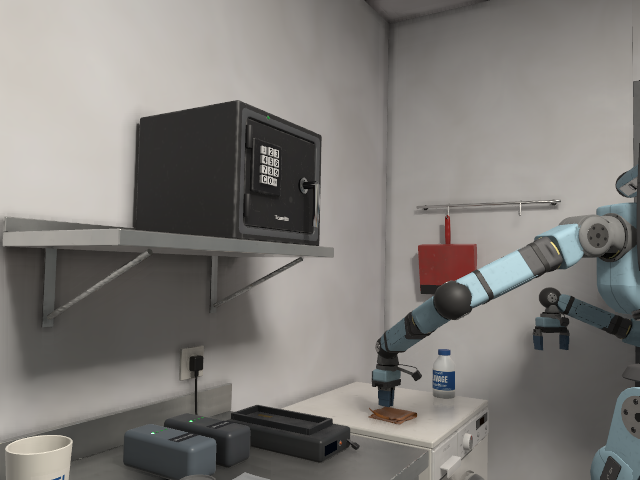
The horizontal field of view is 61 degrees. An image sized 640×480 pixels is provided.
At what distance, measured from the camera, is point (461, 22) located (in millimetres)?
2449

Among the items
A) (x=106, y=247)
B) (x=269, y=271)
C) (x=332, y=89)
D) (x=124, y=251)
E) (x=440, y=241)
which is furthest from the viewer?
(x=440, y=241)

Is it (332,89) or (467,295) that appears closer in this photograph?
(467,295)

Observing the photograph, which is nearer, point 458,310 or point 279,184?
point 279,184

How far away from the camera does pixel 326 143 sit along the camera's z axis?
212.3cm

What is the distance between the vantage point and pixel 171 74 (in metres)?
1.438

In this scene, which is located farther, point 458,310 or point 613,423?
point 613,423

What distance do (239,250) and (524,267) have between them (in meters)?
0.759

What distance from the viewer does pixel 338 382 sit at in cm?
218.7

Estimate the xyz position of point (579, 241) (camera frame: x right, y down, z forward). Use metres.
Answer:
(0.690, 0.004, 1.456)

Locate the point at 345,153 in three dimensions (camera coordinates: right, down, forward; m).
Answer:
(0.105, -0.356, 2.254)

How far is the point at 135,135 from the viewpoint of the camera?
1.336 meters

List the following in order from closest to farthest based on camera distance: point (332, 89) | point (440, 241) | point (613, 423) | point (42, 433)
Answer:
point (42, 433) → point (613, 423) → point (332, 89) → point (440, 241)

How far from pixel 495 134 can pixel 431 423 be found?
1275 mm

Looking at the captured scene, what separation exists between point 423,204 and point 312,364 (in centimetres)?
92.7

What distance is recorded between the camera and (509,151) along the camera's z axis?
2309 millimetres

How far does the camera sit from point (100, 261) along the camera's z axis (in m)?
1.248

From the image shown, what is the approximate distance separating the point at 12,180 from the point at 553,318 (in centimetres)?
172.3

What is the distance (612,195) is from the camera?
6.890 ft

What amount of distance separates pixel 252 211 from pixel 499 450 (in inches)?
65.61

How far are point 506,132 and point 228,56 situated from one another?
1269 millimetres

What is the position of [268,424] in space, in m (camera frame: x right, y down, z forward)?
(-0.120, 0.431, 1.278)

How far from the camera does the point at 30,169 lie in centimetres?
110.9
